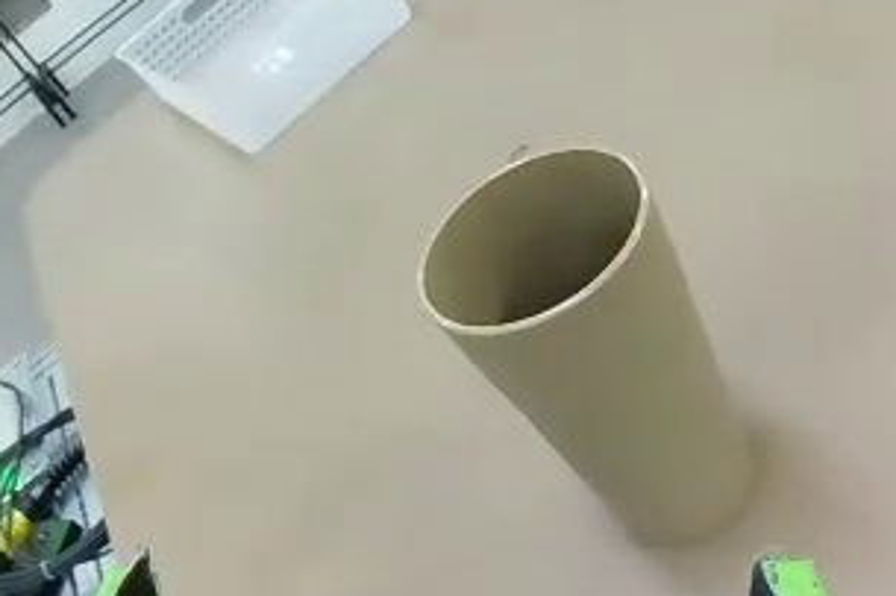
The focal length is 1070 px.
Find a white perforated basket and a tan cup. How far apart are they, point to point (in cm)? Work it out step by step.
White perforated basket: pixel (271, 63), depth ~ 90.8 cm
Tan cup: pixel (597, 312), depth ~ 33.1 cm
Offset across the image ~ 27.3 cm
Depth offset = 90.8 - 33.1 = 57.7 cm
Distance = sqrt(offset across the image**2 + depth offset**2) = sqrt(27.3**2 + 57.7**2) = 63.8 cm
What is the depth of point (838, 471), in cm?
41.4
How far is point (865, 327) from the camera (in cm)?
45.6
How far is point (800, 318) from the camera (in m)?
0.479
